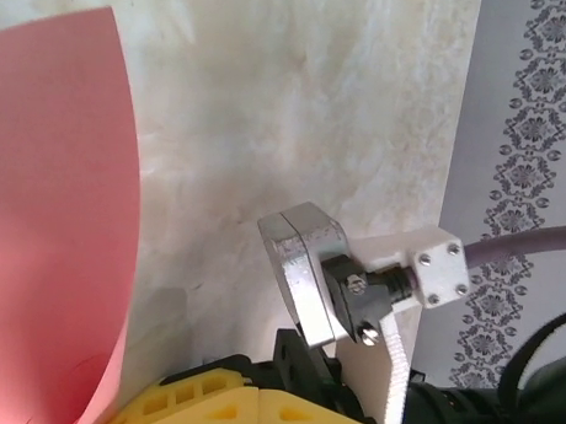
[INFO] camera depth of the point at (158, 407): 17.1 cm.
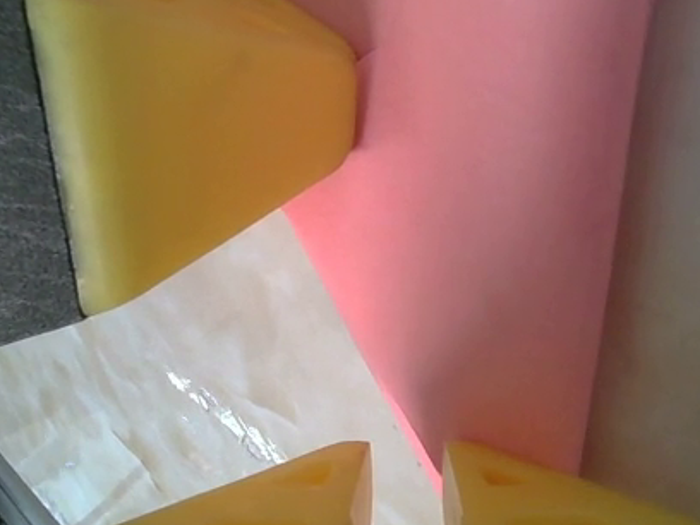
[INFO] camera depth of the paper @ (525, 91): 7.4 cm.
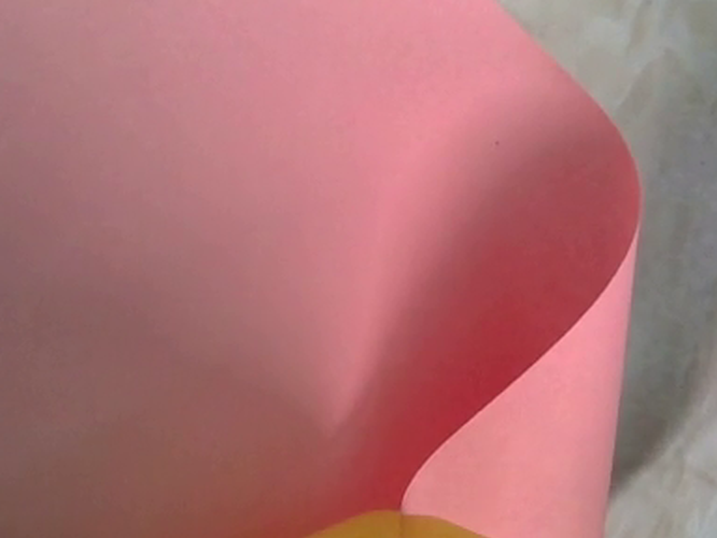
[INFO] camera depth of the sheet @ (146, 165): 7.3 cm.
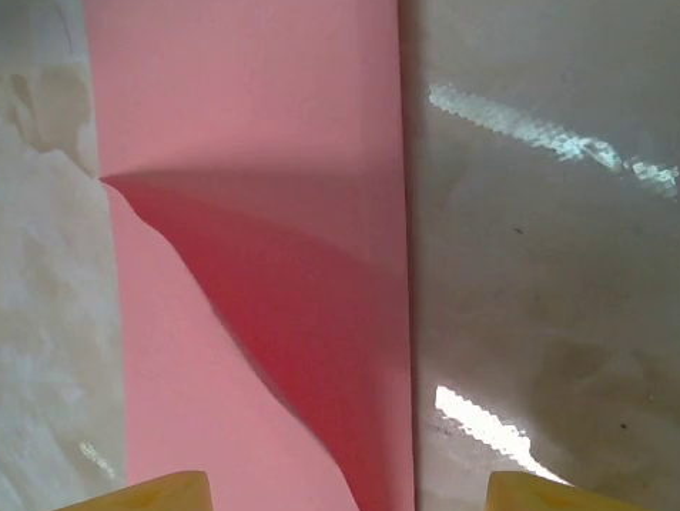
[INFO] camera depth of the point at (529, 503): 7.4 cm.
